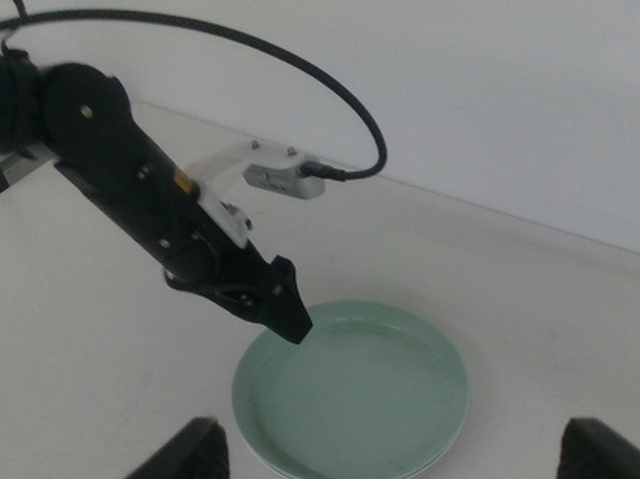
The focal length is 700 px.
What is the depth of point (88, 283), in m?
0.681
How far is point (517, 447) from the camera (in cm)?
51.9
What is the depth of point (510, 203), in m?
0.713
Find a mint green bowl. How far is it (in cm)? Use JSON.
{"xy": [351, 400], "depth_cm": 55.4}
